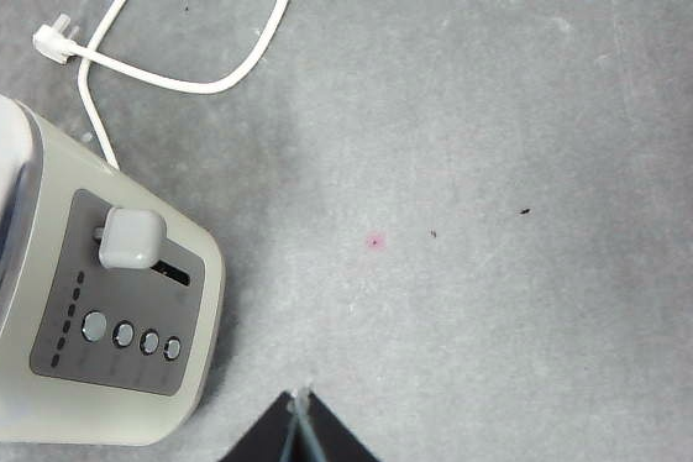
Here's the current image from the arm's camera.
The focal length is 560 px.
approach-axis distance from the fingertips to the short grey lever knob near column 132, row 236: 11 centimeters
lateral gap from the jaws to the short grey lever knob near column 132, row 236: 7 centimeters left
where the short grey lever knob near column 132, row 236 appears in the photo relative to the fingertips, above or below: above
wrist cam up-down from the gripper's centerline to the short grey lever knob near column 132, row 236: 1 centimeter up
